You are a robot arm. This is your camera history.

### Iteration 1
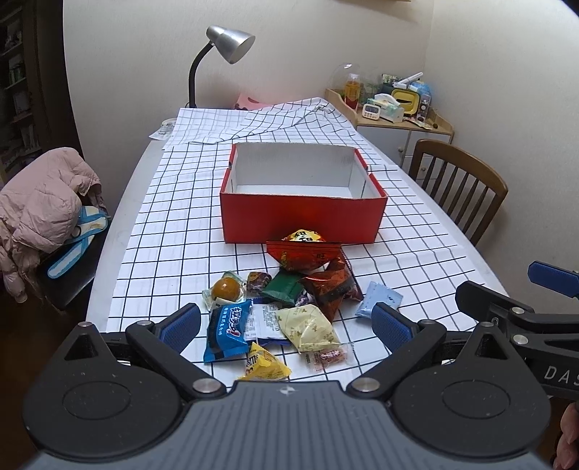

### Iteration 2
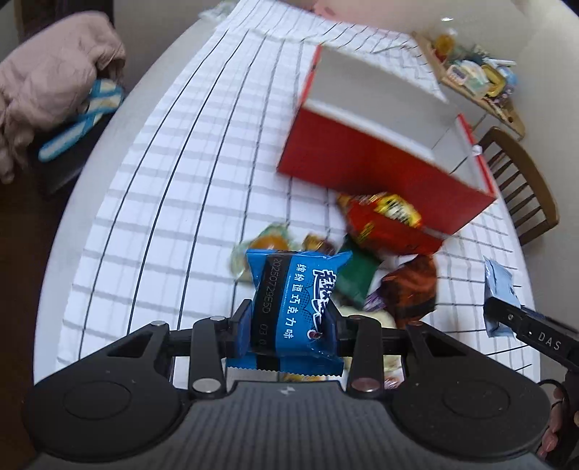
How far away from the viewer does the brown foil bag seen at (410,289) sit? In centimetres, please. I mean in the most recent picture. Around 23.5 cm.
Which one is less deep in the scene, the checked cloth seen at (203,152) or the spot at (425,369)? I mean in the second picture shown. Pretty sure it's the spot at (425,369).
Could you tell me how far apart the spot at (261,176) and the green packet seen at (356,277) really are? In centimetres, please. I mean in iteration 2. Somewhere around 16.6 cm.
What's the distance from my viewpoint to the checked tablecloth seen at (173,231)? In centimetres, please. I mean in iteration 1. The depth is 50.4 cm.
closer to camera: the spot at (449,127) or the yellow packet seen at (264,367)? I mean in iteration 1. That's the yellow packet seen at (264,367).
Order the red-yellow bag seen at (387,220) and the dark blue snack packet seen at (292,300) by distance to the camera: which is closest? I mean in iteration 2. The dark blue snack packet is nearer the lens.
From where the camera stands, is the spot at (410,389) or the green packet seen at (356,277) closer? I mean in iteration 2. The spot at (410,389) is nearer.
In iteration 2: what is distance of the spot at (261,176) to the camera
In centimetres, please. It's roughly 32.8 cm from the lens.
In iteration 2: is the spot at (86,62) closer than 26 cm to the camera no
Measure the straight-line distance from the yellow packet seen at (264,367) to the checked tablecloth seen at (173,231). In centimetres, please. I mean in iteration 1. Close to 33.7 cm.
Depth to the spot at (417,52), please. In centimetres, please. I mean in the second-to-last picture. Roughly 111.4 cm from the viewpoint.
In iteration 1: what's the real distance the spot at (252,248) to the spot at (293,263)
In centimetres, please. Close to 10.6 cm.
